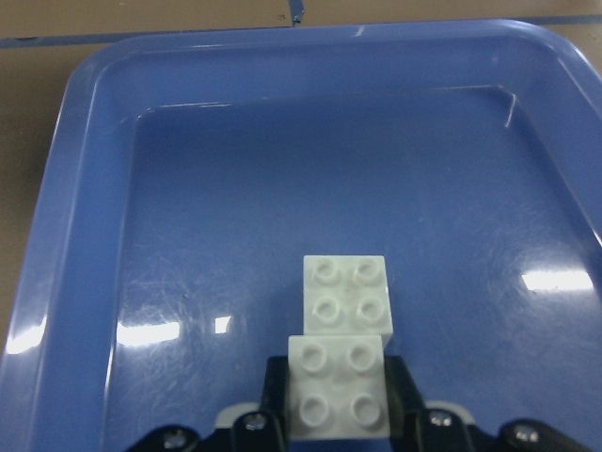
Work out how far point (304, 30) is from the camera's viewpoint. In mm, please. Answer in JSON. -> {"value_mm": 236}
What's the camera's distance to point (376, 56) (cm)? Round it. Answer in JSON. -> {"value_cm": 24}
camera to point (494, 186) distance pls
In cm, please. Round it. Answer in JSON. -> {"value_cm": 22}
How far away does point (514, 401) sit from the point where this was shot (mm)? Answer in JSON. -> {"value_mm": 164}
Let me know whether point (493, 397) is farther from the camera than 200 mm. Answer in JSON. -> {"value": false}
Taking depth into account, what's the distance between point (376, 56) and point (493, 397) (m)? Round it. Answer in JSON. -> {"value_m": 0.18}
